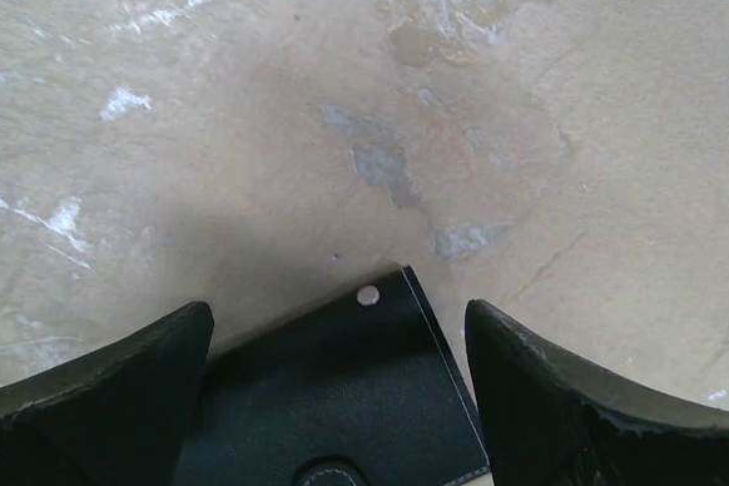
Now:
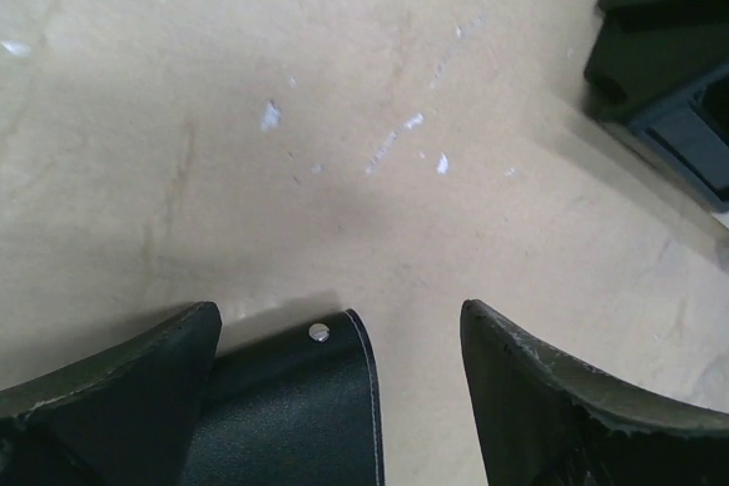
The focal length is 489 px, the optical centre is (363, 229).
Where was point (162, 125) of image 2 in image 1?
hidden
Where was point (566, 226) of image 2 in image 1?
out of view
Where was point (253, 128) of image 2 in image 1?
hidden
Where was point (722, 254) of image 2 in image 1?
out of view
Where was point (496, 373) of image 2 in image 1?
on the gripper
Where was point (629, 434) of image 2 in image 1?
on the gripper
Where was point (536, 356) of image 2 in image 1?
on the gripper
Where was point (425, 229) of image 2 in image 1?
hidden
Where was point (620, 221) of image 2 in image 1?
out of view
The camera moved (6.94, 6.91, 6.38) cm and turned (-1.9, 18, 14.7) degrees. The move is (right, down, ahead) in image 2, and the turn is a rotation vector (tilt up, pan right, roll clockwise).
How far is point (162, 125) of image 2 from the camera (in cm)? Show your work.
Same point in image 1: hidden, so can't triangulate
Depth ≈ 13.2 cm
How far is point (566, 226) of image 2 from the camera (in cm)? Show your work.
Same point in image 1: out of view, so can't triangulate
Depth ≈ 23.5 cm
